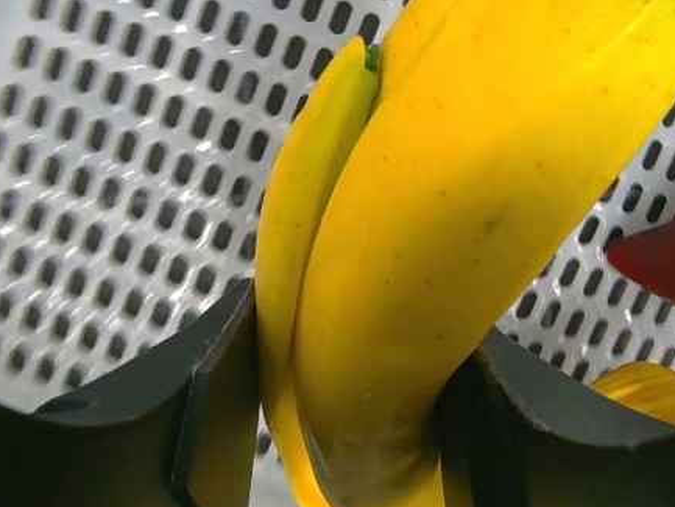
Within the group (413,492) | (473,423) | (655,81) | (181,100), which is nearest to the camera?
(655,81)

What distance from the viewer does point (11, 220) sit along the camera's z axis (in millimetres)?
194

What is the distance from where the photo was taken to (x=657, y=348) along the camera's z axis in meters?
0.21

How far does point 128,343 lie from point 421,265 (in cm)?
14.7

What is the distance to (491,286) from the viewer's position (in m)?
0.08

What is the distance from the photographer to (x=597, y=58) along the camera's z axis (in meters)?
0.07

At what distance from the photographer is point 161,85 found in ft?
0.61

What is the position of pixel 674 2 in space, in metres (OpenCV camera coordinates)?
(0.036, -0.027, 0.062)

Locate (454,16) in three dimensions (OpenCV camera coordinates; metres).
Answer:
(0.015, -0.031, 0.077)

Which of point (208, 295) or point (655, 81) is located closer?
point (655, 81)

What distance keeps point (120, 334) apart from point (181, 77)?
8.5cm

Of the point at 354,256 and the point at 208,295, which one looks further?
the point at 208,295

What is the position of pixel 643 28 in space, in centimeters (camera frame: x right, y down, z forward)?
(3.3, -2.4, 6.3)

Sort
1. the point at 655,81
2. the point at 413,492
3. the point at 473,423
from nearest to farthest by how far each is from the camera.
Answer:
the point at 655,81 → the point at 473,423 → the point at 413,492

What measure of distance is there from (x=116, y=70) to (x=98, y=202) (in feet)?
0.14

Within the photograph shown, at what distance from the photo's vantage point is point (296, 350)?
11.0 centimetres

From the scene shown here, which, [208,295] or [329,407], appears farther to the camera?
[208,295]

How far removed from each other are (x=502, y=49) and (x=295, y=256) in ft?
0.17

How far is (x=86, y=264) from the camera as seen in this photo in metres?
0.20

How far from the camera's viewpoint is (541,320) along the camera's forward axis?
210 millimetres

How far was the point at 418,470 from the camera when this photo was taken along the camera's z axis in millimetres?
119

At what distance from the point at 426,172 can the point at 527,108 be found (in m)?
0.01

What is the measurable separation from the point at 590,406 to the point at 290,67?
14.6 centimetres
